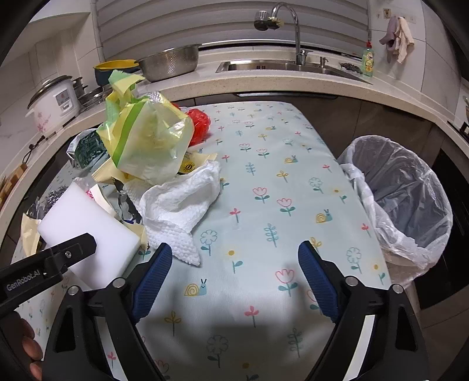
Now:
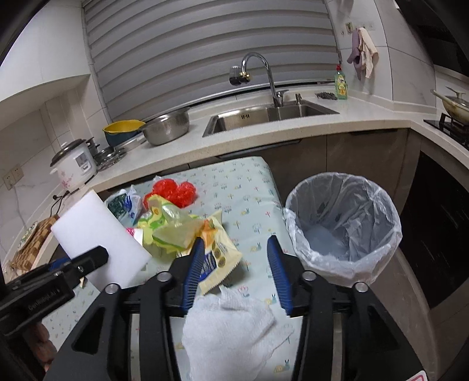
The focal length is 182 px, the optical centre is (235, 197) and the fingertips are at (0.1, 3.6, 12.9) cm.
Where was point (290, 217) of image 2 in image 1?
[361, 177]
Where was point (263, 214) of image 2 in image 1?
[320, 166]
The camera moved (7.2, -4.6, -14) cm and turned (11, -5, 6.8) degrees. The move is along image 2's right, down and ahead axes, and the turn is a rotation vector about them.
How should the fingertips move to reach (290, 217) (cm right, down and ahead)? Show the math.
Same point in image 1: (361, 177)
Lens distortion: too large to triangulate
Depth by eye: about 31.7 cm
Right of the camera: about 10.0 cm
Down from the camera: about 3.7 cm
From the fingertips = (right, down, depth) - fingertips = (10.0, 3.7, 31.7) - (0.1, 3.6, 12.9) = (9.9, 0.1, 18.8) cm
Between the fingers? no
